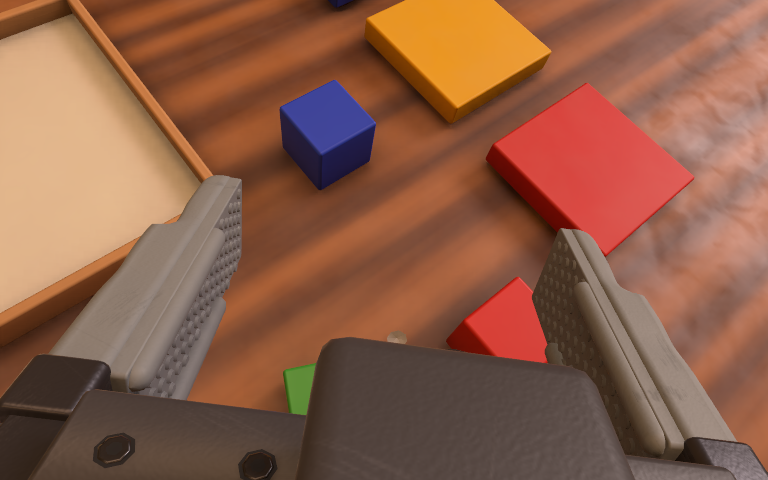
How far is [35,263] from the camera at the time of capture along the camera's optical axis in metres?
0.286

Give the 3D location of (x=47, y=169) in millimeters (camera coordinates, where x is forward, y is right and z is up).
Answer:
(312, -207, 43)

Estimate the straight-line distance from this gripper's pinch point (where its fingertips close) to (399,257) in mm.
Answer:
167

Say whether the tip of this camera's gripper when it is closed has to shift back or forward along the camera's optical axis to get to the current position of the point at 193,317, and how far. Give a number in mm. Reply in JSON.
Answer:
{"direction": "back", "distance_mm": 40}

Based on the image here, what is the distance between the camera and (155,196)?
31.3 cm

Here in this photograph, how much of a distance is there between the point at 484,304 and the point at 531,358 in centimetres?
3.6

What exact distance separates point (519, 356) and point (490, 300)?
0.032 m

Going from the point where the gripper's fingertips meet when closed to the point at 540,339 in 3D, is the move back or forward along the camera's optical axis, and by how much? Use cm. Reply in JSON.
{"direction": "forward", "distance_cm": 10.9}

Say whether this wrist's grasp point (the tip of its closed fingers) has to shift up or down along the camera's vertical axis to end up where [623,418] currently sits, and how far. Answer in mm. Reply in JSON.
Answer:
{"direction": "down", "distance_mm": 36}

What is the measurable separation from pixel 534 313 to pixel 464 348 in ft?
0.142

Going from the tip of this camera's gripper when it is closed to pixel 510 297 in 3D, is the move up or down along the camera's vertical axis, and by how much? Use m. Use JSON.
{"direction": "down", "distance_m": 0.031}

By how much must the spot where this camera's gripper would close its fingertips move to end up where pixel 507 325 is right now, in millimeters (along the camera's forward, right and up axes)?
(110, 61, -45)

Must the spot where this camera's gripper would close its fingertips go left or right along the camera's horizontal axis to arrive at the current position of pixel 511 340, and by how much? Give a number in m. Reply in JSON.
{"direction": "right", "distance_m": 0.063}

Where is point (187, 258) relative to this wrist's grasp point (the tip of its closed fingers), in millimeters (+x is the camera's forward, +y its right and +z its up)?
(-45, -47, -4)

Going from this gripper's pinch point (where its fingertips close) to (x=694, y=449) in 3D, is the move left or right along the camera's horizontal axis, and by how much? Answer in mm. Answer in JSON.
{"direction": "right", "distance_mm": 51}

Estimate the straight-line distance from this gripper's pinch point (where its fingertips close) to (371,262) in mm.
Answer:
164

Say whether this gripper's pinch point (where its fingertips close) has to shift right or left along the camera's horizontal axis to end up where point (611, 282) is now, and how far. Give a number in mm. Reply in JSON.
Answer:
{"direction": "right", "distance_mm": 55}

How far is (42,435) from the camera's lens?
0.074 meters

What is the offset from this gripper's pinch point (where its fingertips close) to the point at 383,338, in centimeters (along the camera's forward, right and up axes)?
(14.2, -0.4, -5.8)

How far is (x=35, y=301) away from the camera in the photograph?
0.263 metres
